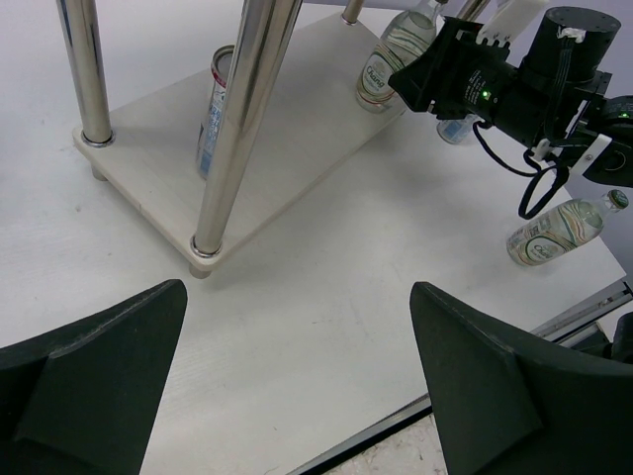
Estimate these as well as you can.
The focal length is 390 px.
Compared with the fingertips, the metal leg near 77,14 sits off to the side by 15.9 centimeters left.
To reach the can near 221,64, the hand has to go left.
Along the gripper's pointing direction, the metal leg near 77,14 lies ahead of the fingertips by 20.9 centimeters.
Looking down the gripper's axis, the fingertips are behind the can near 221,64 by 22.2 centimeters.
